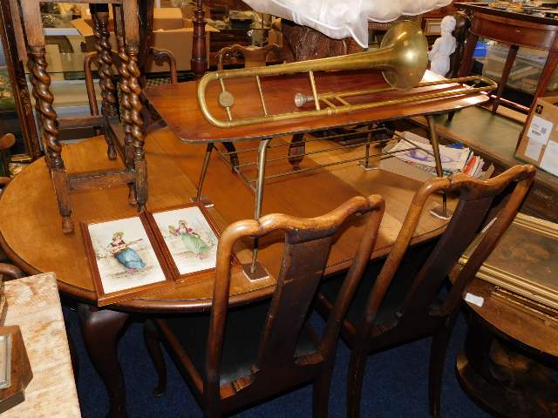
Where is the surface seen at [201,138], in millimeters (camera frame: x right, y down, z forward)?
(-174, -158, 1057)

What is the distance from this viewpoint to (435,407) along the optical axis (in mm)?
1734

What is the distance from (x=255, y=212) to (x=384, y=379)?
1116 millimetres

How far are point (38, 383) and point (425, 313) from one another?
112 cm

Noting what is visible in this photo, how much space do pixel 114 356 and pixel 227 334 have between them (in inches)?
12.4

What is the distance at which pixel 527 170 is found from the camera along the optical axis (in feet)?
3.94

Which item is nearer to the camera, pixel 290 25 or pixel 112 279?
pixel 112 279

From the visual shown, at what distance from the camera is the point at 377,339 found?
58.4 inches

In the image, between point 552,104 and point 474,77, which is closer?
point 474,77

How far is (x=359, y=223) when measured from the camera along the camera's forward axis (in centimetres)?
153

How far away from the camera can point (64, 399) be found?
739 millimetres

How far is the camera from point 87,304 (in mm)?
1188

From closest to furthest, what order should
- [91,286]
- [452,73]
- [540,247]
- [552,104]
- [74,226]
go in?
[91,286], [74,226], [540,247], [552,104], [452,73]

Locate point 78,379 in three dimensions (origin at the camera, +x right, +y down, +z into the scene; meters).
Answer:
(-0.75, 0.63, 1.74)

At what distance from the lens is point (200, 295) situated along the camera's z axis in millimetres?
1173

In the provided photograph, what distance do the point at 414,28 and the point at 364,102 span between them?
12.1 inches

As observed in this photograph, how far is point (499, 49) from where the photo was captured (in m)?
3.51

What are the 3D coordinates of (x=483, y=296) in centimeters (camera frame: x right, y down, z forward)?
(68, 29, 157)

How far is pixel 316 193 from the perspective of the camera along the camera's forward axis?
5.57ft

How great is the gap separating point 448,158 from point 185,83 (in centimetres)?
107

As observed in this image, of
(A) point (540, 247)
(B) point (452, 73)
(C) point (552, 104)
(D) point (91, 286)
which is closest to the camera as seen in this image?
(D) point (91, 286)

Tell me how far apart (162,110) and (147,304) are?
0.50m

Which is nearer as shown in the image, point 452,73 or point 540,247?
point 540,247
